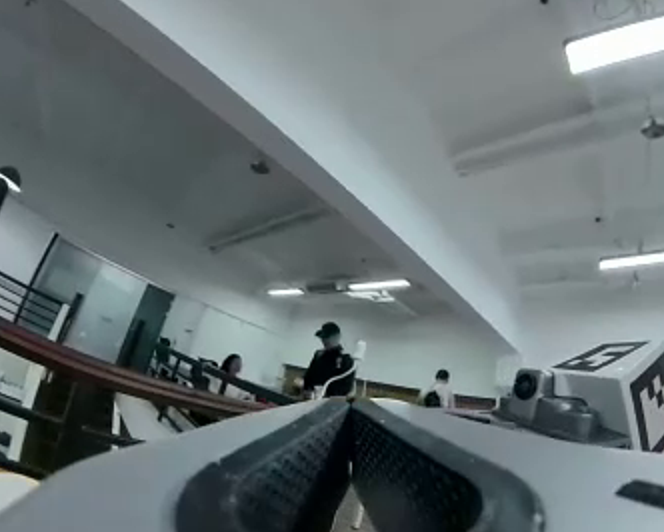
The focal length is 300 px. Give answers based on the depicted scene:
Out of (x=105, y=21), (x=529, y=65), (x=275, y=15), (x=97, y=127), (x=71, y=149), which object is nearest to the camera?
(x=105, y=21)

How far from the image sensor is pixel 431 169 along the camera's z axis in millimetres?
2479

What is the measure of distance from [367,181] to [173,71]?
119.1 centimetres

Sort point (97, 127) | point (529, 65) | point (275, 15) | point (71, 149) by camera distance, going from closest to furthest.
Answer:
point (275, 15) < point (529, 65) < point (97, 127) < point (71, 149)

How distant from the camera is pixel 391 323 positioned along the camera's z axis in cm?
579.6

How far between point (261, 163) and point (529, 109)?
2.530 metres

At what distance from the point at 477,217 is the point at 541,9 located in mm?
2162

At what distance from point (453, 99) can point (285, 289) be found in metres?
4.928

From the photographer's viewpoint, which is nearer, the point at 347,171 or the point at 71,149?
the point at 347,171

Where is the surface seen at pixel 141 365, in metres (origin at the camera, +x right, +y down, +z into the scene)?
(-3.707, 1.944, 5.203)

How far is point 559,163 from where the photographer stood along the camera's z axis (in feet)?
7.981

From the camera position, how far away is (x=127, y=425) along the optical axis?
11.960 feet

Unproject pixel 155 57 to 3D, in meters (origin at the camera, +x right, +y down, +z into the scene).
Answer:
(-0.770, -0.888, 1.025)

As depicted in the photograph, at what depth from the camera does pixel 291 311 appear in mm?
7139

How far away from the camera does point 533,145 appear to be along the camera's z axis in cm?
235.1

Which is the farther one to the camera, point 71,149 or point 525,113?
point 71,149

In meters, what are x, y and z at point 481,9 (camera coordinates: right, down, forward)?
(1.058, -1.843, 1.593)

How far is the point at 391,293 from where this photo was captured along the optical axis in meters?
5.113

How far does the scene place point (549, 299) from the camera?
4.006 meters

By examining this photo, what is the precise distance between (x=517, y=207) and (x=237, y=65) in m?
3.275

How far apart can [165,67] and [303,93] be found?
70.6cm

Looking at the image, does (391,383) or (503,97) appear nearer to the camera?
(503,97)

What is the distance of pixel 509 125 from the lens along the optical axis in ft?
7.791
